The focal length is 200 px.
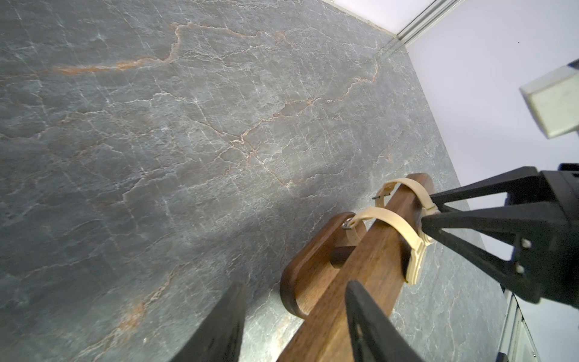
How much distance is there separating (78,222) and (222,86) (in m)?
0.16

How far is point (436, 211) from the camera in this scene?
18.4 centimetres

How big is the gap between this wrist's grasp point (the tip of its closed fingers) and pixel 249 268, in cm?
9.4

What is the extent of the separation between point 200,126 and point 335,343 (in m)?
0.18

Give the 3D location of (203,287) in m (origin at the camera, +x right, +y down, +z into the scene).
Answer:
(-0.068, 0.079, 0.156)

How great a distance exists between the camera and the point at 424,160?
17.68 inches

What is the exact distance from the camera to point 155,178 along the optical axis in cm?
15.8

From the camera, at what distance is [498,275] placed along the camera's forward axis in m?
0.13

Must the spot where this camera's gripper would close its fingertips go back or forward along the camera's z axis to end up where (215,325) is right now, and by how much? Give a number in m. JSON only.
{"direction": "back", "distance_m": 0.028}

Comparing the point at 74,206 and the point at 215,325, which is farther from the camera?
the point at 74,206

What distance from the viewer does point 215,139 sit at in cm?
19.3

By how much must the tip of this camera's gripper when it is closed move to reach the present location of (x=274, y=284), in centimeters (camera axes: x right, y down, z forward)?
(-1.6, 4.1, 9.2)

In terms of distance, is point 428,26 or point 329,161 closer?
point 329,161

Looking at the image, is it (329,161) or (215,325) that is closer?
(215,325)

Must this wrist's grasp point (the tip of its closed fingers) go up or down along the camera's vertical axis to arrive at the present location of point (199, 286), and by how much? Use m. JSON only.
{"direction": "down", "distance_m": 0.027}

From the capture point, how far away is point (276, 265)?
0.19 metres

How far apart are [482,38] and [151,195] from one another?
0.76 m

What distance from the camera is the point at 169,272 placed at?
5.78 inches

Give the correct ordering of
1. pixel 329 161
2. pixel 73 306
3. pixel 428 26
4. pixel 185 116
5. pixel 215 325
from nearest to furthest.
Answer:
pixel 215 325 < pixel 73 306 < pixel 185 116 < pixel 329 161 < pixel 428 26

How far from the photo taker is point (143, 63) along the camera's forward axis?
0.575 feet

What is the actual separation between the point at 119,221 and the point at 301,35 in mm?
325

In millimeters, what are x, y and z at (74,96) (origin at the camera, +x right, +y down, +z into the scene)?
(-154, -54, 144)

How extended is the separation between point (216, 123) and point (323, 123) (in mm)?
150

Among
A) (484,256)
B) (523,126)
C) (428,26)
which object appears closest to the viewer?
(484,256)

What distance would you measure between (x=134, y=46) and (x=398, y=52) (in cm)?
59.0

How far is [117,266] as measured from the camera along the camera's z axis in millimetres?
133

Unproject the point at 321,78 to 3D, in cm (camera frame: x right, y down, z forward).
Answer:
(4.6, -14.4, 31.4)
